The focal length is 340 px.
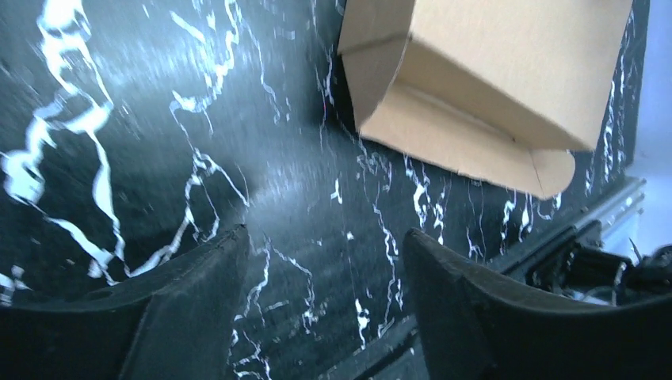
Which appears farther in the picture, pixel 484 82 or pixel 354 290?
pixel 354 290

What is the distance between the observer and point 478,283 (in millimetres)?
78

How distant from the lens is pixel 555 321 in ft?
0.133

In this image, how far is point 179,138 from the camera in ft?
0.564

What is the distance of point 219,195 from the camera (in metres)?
0.188

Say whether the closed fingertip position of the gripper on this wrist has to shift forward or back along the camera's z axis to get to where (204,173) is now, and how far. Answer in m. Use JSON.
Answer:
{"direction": "forward", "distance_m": 0.032}

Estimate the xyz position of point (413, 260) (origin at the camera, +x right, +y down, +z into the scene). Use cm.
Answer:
(2.5, 2.0, 10.2)

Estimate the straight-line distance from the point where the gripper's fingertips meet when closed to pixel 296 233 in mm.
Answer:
73

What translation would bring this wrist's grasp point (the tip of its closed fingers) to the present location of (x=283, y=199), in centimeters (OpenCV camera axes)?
(-2.6, -1.4, 6.1)

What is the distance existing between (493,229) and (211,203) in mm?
287

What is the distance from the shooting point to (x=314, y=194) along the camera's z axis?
0.222 m

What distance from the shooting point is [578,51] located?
26.4cm

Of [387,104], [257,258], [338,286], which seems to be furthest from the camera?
[338,286]

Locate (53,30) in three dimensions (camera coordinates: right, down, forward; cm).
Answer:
(-11.3, -6.7, 13.9)

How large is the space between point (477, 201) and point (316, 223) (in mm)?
181

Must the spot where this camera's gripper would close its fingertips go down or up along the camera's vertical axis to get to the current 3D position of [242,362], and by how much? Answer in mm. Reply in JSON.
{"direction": "down", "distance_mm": 34}

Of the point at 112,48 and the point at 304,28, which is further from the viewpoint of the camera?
the point at 304,28

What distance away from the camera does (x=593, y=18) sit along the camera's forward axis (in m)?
0.267

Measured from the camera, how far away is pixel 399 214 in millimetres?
270

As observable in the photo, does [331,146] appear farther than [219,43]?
Yes

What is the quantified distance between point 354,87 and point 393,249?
112 mm

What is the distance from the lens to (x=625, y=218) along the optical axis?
584 mm

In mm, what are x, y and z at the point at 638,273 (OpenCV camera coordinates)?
(355, 92, 389)

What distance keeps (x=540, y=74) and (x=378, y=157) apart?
127 millimetres

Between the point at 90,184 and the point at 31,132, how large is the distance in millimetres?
30

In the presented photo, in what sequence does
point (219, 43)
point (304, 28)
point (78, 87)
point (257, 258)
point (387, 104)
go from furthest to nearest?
1. point (387, 104)
2. point (304, 28)
3. point (219, 43)
4. point (78, 87)
5. point (257, 258)

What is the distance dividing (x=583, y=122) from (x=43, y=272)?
38.1 centimetres
